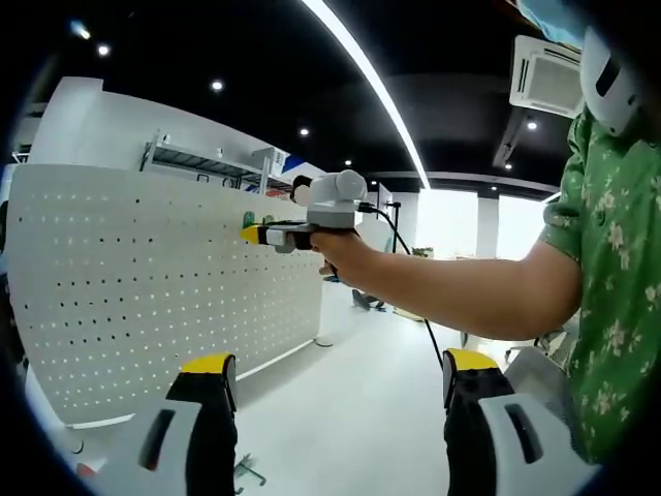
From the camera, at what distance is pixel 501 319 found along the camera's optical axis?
169 millimetres

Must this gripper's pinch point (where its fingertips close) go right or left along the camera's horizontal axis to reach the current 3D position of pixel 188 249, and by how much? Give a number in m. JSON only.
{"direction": "left", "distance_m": 0.217}

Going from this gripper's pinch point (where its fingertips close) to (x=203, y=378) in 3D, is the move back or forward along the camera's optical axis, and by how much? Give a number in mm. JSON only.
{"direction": "back", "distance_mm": 51}

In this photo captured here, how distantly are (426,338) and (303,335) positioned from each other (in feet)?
1.349

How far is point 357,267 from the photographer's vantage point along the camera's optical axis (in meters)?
0.267

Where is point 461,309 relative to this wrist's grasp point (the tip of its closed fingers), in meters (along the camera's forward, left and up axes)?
(0.071, -0.133, -0.008)

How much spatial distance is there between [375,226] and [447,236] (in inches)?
140.01

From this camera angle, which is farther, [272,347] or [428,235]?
[428,235]

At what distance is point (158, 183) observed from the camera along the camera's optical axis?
21.2 cm

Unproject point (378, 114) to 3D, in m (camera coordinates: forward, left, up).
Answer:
(2.755, -0.638, 2.079)

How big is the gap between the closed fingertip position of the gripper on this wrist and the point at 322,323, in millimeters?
648

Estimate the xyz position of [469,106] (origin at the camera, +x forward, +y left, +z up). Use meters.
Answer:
(2.005, -1.772, 1.939)

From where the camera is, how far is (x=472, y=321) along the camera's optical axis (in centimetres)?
18.9

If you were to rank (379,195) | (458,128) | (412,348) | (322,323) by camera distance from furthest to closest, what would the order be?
(458,128), (379,195), (322,323), (412,348)

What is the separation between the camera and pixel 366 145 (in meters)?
3.900

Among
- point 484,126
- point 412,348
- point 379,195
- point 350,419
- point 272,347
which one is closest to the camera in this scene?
point 350,419

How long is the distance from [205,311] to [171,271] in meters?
0.091

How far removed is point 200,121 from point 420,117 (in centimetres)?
311.6

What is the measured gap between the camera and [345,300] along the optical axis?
42.18 inches

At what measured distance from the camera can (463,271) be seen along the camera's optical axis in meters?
0.204

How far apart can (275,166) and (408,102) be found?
2.071m

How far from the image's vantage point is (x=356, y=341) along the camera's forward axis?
2.045 feet

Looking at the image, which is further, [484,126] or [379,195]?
[484,126]

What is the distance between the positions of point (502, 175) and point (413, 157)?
2453 mm

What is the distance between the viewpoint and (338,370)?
18.13 inches

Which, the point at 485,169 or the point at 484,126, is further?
the point at 485,169

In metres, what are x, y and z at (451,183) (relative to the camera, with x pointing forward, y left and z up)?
(4.821, -2.961, 1.778)
